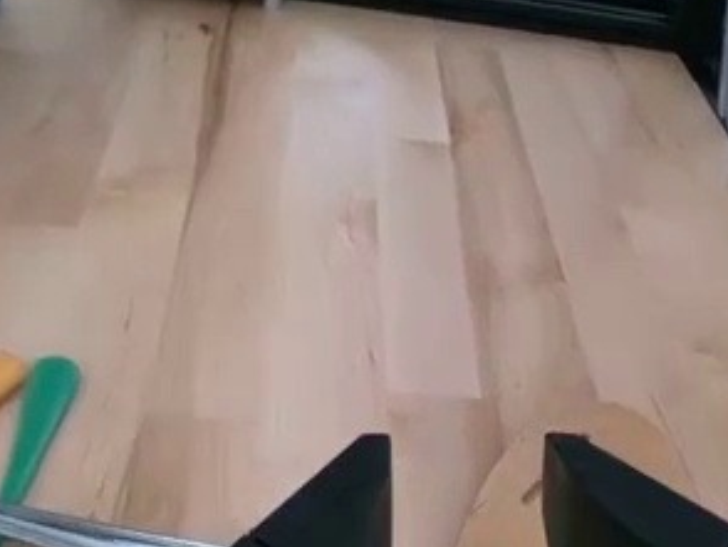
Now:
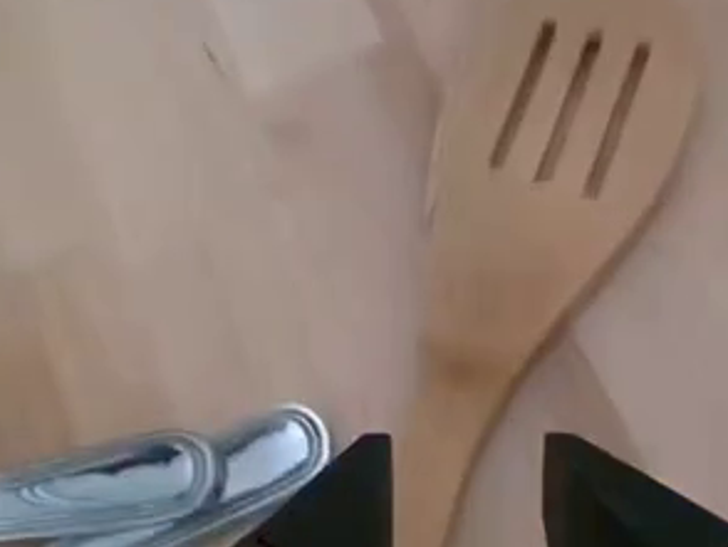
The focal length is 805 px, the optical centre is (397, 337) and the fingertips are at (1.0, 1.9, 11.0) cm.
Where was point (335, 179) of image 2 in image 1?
[421, 462]
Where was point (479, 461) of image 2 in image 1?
out of view
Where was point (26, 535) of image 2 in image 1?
out of view
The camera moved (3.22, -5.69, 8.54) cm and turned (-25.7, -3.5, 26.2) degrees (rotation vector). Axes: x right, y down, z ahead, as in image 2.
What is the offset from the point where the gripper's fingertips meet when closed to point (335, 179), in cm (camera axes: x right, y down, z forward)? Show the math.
Match in image 1: (421, 462)
Lens distortion: small
Without the rotation = (421, 462) rotated by (25.7, 3.5, -26.2) degrees = (441, 69)
Disparity in y = 69 - 179 = -110 px
Pixels from centre = 69 - 337 = -268 px
Depth = (focal length * move down - pixels from centre * move ahead) / disparity = (805 * (-5.69) - (-268) * 8.54) / (-110) = (-4580.45 - (-2288.72)) / (-110) = -2291.73 / (-110) = 20.8 cm
Right of the camera = (x - centre x) * depth / focal length = (335 - 397) * 20.8 / 805 = -1.6 cm
Down from the camera = (y - centre y) * depth / focal length = (179 - 337) * 20.8 / 805 = -4.1 cm
From the fingertips = (right, down, depth) - fingertips = (-1.6, -4.1, 20.8) - (1.0, 1.9, 11.0) = (-2.6, -6.0, 9.8) cm
Between the fingers? no
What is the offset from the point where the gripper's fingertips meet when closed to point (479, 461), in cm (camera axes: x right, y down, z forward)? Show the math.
Match in image 1: out of view, so can't triangulate
Depth by eye ~ 17.9 cm
Right of the camera = (x - centre x) * depth / focal length = (479 - 397) * 17.9 / 805 = 1.8 cm
Down from the camera = (y - centre y) * depth / focal length = (461 - 337) * 17.9 / 805 = 2.8 cm
From the fingertips = (right, down, depth) - fingertips = (1.8, 2.8, 17.9) - (1.0, 1.9, 11.0) = (0.8, 0.9, 6.9) cm
Between the fingers? no
